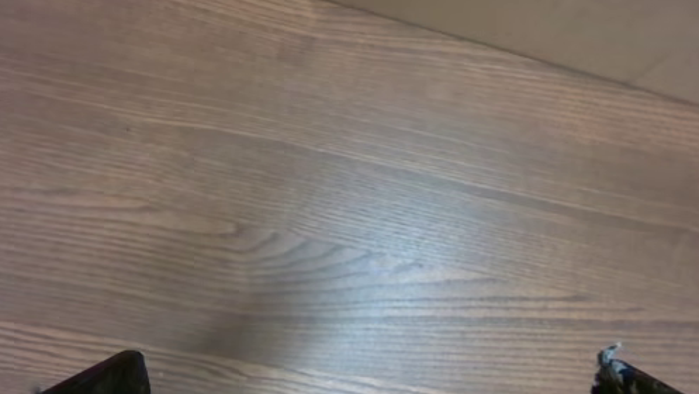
[INFO] estimated 3D distance, point column 650, row 197 to point column 574, row 208 (m): 0.10
[INFO] deeper object, point column 108, row 275 vs point column 574, row 208: point column 574, row 208
[INFO] camera distance difference point column 533, row 111 vs point column 228, row 393 (m): 0.09
[INFO] depth to point column 463, row 377 (m): 0.44
